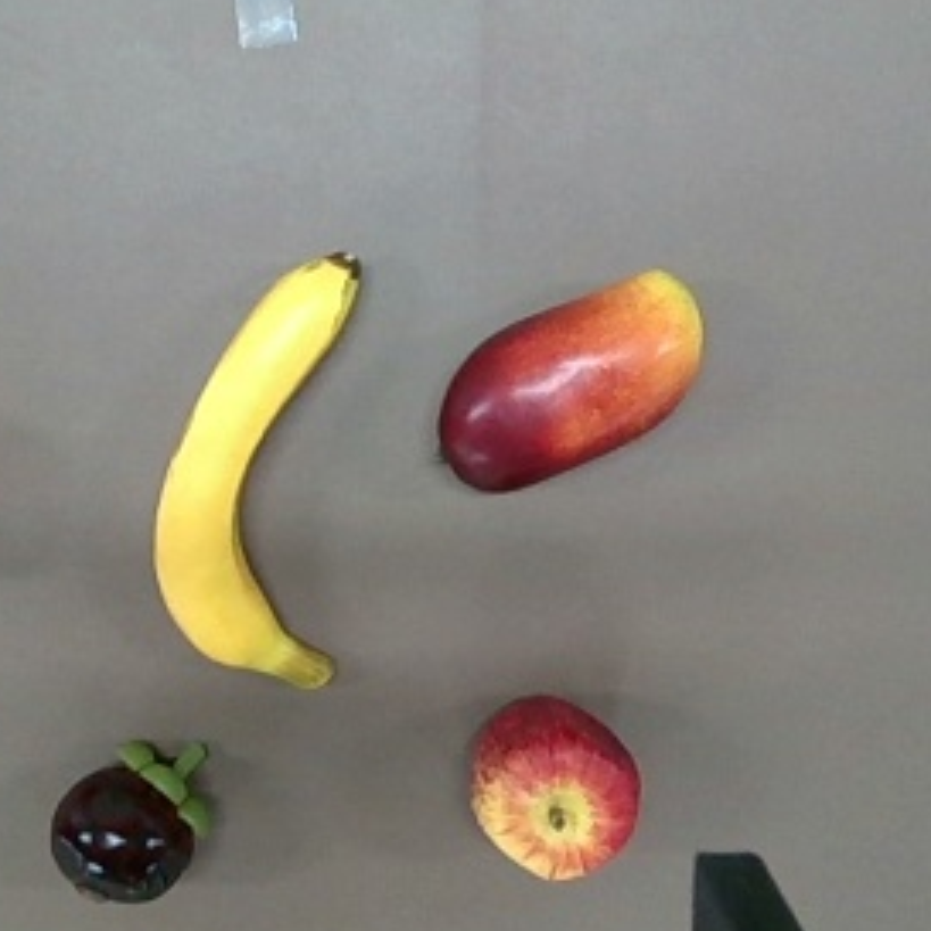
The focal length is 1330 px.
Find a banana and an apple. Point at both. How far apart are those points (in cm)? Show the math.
Banana: at (233, 475), depth ≈ 55.2 cm
Apple: at (557, 789), depth ≈ 54.1 cm
Difference across the image ≈ 18.5 cm
Depth difference = 55.2 − 54.1 = 1.1 cm
Distance = √(difference across the image² + depth difference²) = √(18.5² + 1.1²) = 18.5 cm
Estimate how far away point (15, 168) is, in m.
0.57
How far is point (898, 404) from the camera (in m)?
0.58
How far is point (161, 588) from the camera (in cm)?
59.2
